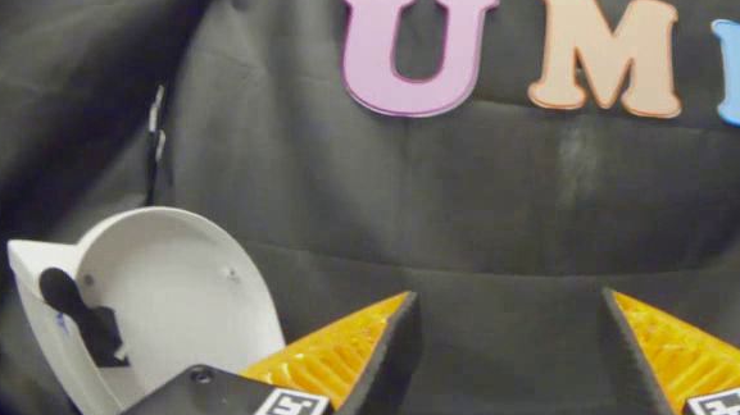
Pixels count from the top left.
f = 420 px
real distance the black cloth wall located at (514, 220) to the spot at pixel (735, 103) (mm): 578
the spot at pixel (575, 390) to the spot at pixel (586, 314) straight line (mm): 186
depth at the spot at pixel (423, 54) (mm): 715
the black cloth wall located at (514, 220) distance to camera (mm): 697
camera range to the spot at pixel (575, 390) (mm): 677
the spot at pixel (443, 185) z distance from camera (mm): 718
